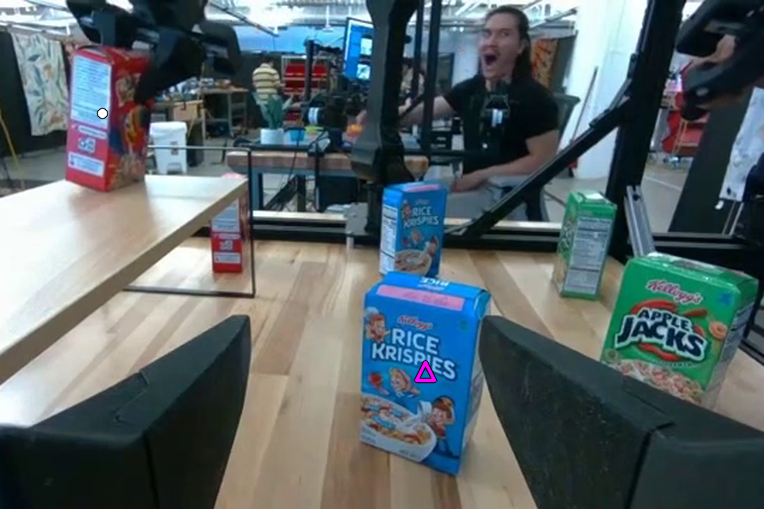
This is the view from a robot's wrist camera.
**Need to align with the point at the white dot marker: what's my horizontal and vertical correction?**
I'd say 8.6 inches to the left and 1.5 inches up.

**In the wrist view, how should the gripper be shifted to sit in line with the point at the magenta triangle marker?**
Correction is 2.0 inches to the right and 4.4 inches down.

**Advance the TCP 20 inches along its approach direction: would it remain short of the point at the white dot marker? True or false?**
False.

